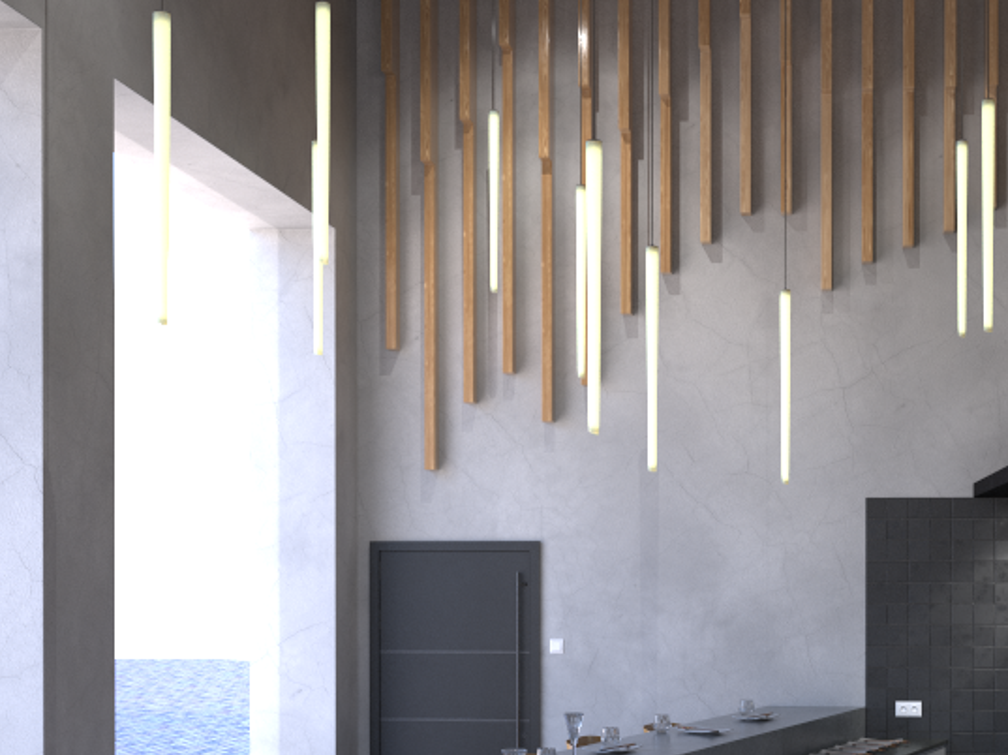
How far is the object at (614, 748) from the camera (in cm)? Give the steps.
Opposite edges: (584, 751), (639, 748)
Physical span ≈ 24.4 cm
Span in the image = sqrt((639 - 584)^2 + (751 - 748)^2) = 55 px
Focal length ≈ 1660 px
Distance from the camera = focal length * physical span / span in the image = 1660 * 24.4 / 55 = 736.4 cm
